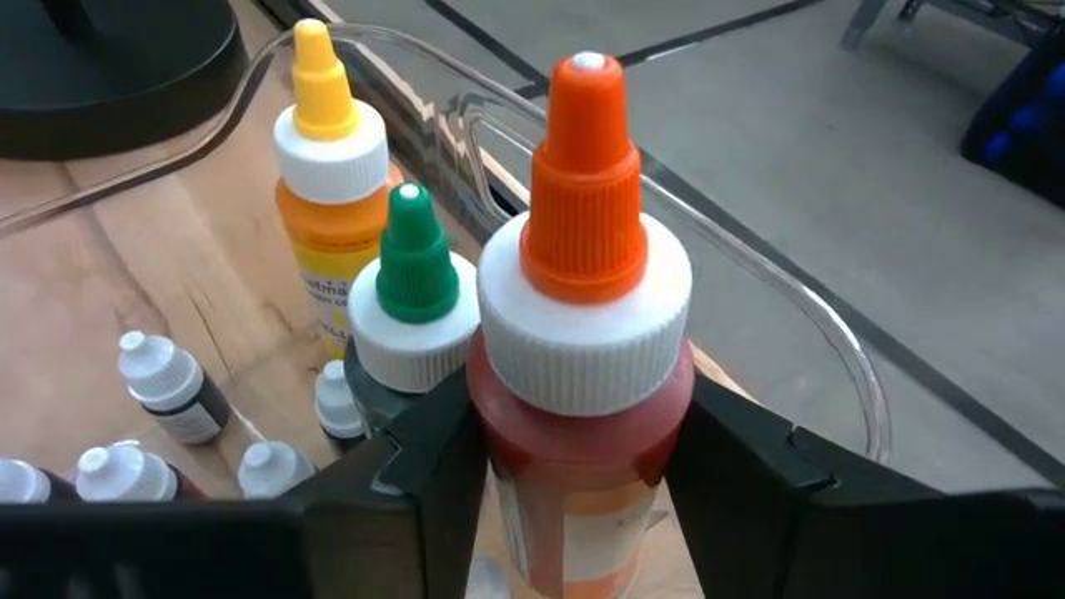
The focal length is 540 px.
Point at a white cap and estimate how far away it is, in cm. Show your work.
Position in the image: (160, 368)
Endpoints: (122, 336), (186, 400)
Apparent size = √((186 − 122)² + (400 − 336)²) = 91 px
True size ≈ 2.5 cm
Depth = focal length × true size ÷ apparent size = 540 × 2.5 ÷ 91 = 14.8 cm
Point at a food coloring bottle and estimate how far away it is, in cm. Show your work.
Position in the image: (578, 366)
Endpoints: (482, 326), (685, 323)
Apparent size = √((685 − 482)² + (326 − 323)²) = 203 px
True size ≈ 2.6 cm
Depth = focal length × true size ÷ apparent size = 540 × 2.6 ÷ 203 = 6.9 cm
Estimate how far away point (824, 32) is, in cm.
245.5
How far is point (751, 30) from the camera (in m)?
2.374
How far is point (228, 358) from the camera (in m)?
0.200
